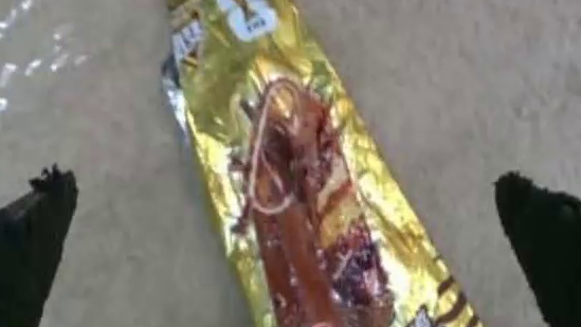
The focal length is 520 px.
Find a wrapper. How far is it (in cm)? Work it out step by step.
Location: (329, 255)
Edges: (244, 294), (406, 197)
Size in the image = √((406 - 244)² + (294 - 197)²) = 189 px
Physical size ≈ 7.1 cm
Depth = focal length · physical size / size in the image = 520 · 7.1 / 189 = 19.5 cm
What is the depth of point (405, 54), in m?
0.233
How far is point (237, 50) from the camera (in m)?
0.233
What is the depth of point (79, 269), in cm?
21.8
